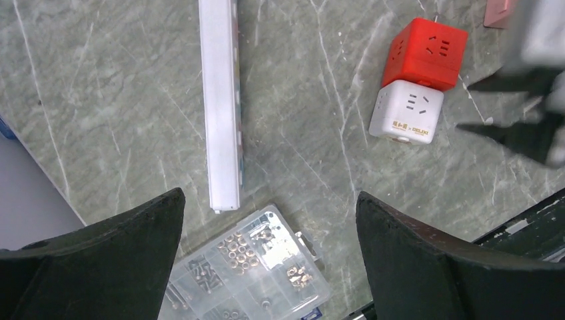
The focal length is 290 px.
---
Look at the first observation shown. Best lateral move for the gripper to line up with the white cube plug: right.
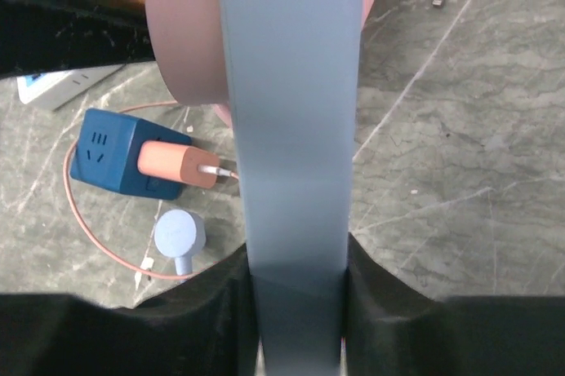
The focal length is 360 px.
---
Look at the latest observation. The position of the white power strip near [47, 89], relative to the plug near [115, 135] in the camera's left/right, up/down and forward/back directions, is 12.1 centimetres to the left, 6.1 centimetres up and 9.0 centimetres forward.
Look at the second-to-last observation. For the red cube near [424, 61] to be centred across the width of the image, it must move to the left.
